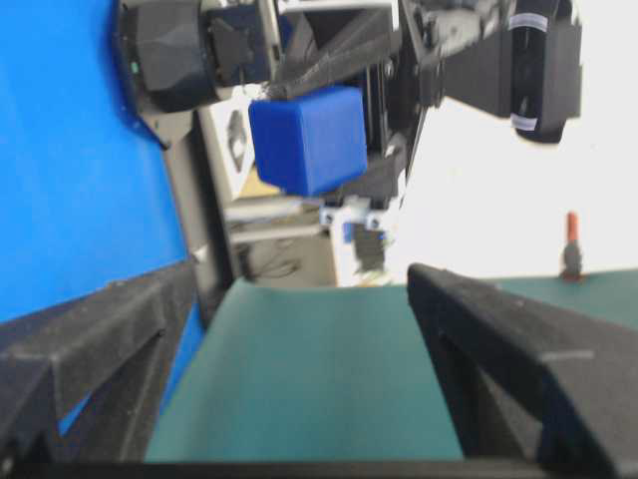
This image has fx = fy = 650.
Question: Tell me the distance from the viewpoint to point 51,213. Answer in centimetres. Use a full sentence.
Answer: Measured from the camera, point 51,213 is 54.6 centimetres away.

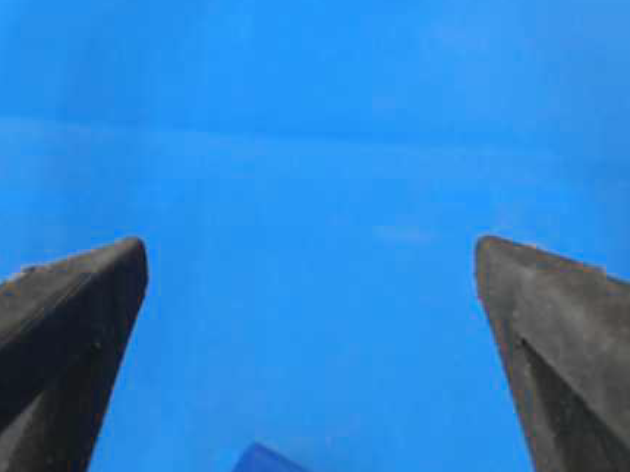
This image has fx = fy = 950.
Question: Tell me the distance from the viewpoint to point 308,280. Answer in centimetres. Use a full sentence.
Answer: Measured from the camera, point 308,280 is 48.1 centimetres away.

